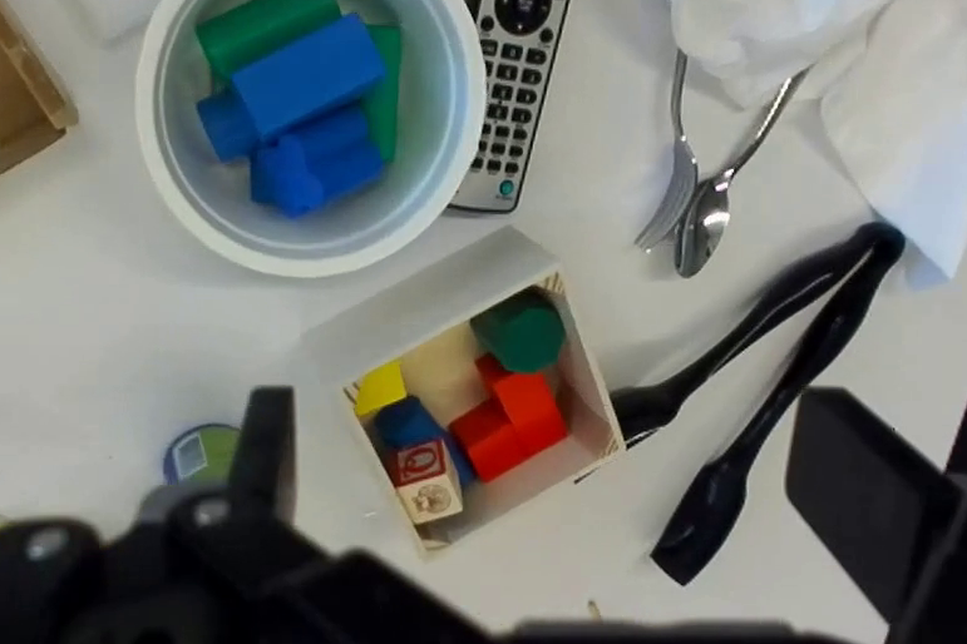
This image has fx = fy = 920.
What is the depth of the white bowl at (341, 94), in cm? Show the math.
Real span ~ 15.6 cm
Edge pixels: (137, 94), (484, 94)
Apparent span = 484 - 137 = 347 px
Distance from the camera = focal length * real span / apparent span = 920 * 15.6 / 347 = 41.4 cm
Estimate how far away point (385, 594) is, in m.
0.092
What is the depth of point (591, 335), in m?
0.575
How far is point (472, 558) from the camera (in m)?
0.617
